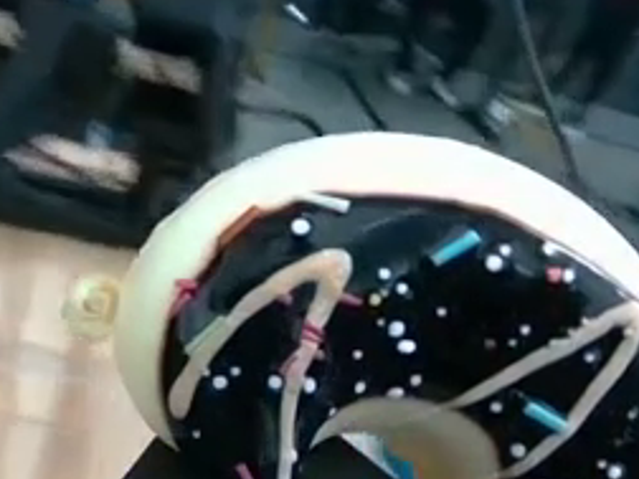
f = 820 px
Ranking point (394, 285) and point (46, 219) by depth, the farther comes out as point (46, 219).
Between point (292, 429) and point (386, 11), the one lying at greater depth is point (386, 11).
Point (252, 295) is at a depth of 8.5 cm.
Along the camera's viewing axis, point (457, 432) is 9.1 cm out.
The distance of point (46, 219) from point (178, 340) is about 55.9 cm.
